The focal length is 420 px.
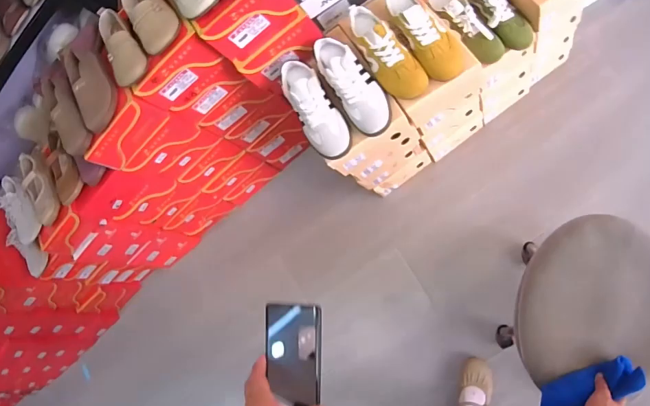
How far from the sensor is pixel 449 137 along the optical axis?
3.641 feet

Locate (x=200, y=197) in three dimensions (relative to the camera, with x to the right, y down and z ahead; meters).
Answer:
(-0.373, -0.020, 1.238)

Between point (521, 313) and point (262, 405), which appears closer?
point (262, 405)

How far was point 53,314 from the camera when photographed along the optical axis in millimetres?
1250

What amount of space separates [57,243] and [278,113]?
0.724 m

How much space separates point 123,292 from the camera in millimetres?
1420

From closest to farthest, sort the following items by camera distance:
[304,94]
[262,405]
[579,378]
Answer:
[262,405] → [579,378] → [304,94]

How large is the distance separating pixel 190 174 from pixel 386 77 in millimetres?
608

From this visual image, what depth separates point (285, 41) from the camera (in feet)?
2.707

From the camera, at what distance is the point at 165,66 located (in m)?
0.781

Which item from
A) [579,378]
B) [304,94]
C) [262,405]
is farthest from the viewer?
[304,94]

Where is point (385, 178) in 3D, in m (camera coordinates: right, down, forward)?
(0.163, -0.066, 1.125)

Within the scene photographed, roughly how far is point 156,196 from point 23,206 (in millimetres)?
401

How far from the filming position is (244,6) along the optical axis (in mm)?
737

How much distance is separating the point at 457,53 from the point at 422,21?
0.301ft

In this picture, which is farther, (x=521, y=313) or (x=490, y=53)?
(x=490, y=53)

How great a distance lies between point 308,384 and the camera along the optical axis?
47.2 centimetres

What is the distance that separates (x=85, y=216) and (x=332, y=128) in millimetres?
687

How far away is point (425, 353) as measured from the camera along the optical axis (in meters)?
1.072

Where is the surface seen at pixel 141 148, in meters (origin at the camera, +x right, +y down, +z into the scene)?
(-0.421, -0.134, 0.909)

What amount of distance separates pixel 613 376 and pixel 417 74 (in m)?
0.640

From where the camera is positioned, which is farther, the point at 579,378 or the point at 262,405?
the point at 579,378

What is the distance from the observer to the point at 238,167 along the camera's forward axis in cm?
122.8
